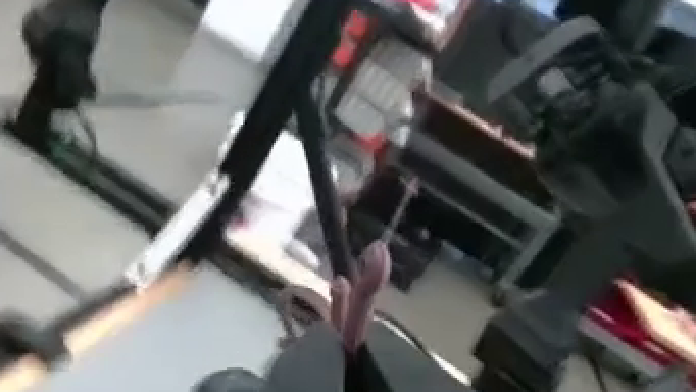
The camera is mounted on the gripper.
How far into the scene is point (496, 225), counting from the camera in m? 4.0 m
Which one is closer up, point (372, 21) or point (564, 295)? point (564, 295)
Say how far point (319, 386) is from point (496, 225). [m] 4.1 m
Looking at this photo, what's the depth of point (417, 295) in m? 3.5 m
Hey, which is nearer the camera, point (172, 174) or point (339, 80)? point (339, 80)
